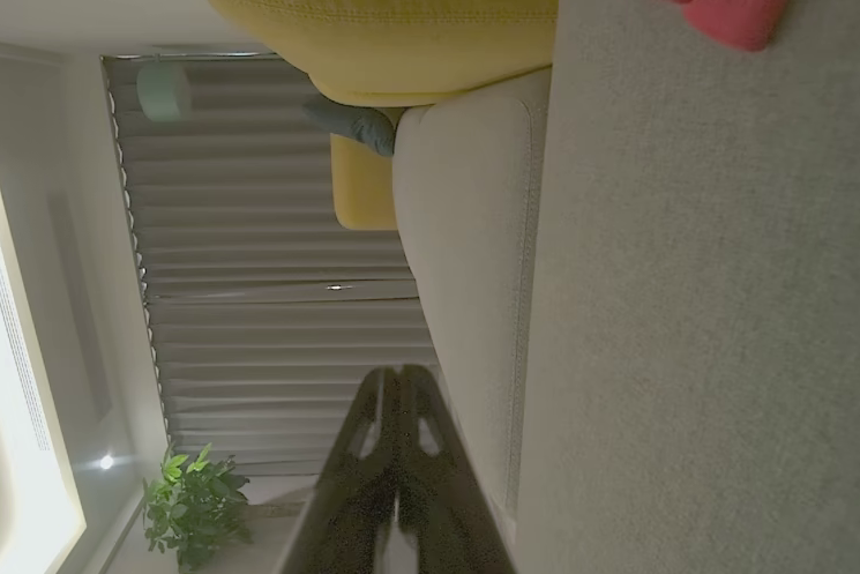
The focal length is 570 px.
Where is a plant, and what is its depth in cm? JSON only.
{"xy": [194, 499], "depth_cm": 360.0}
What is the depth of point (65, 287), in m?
3.535
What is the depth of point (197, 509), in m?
3.614
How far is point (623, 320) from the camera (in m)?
0.251
